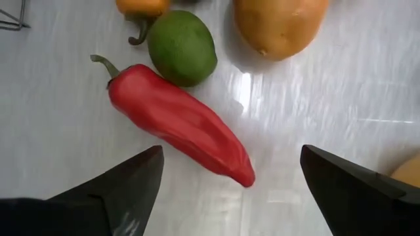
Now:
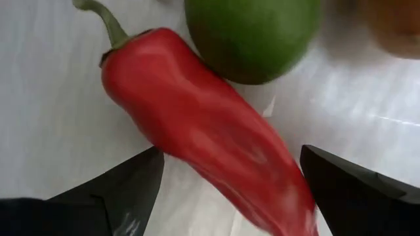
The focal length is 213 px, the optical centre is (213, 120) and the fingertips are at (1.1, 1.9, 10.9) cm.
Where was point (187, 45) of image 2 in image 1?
[153, 71]
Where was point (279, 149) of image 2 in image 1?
[215, 119]
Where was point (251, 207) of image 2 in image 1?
[208, 158]
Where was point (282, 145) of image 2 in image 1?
[216, 116]
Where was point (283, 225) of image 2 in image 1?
[228, 163]
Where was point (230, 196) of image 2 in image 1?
[195, 156]
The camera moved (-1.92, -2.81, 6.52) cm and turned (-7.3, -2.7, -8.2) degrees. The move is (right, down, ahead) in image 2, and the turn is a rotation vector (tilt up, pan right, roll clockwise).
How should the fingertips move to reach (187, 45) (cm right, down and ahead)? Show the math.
Match in image 1: (153, 71)
Lens distortion: small
Without the rotation = (153, 71) rotated by (7.3, 2.7, 8.2) degrees = (171, 35)
Shift in x = 171 - 187 = -16 px
Pixels from centre = 171 - 213 = -42 px
Depth = (focal length * move right - pixels from centre * move ahead) / shift = (213 * (-1.92) - (-42) * 6.52) / (-16) = (-408.96 - (-273.84)) / (-16) = -135.12 / (-16) = 8.4 cm
Right of the camera = (x - centre x) * depth / focal length = (187 - 213) * 8.4 / 213 = -1.0 cm
Down from the camera = (y - centre y) * depth / focal length = (45 - 120) * 8.4 / 213 = -3.0 cm
From the fingertips = (right, down, depth) - fingertips = (-1.0, -3.0, 8.4) - (1.1, 1.9, 10.9) = (-2.1, -4.9, -2.5) cm
Is that point where the fingertips would close? no
